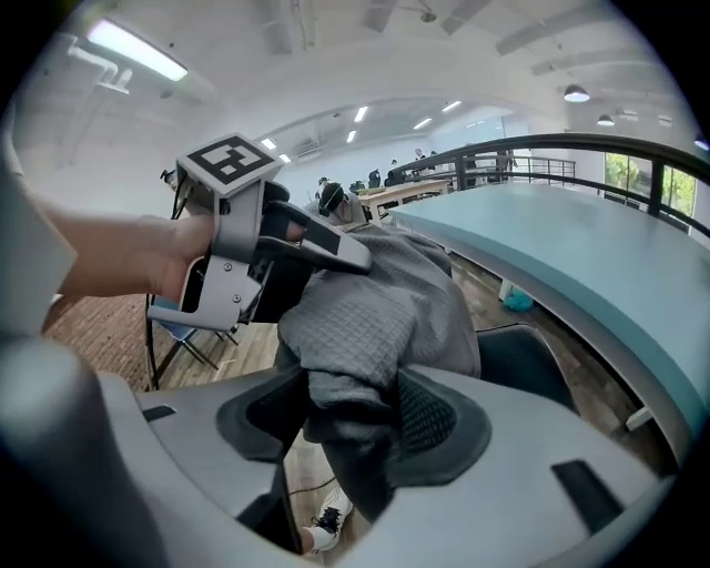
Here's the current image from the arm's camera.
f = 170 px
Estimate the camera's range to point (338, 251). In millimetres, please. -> about 136 millimetres
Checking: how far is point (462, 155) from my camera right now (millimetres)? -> about 1060 millimetres
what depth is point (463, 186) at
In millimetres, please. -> about 1237 millimetres
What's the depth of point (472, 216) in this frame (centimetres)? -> about 31 centimetres
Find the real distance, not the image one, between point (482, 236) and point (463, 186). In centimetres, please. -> about 150 centimetres
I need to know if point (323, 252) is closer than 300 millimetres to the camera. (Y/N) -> Y
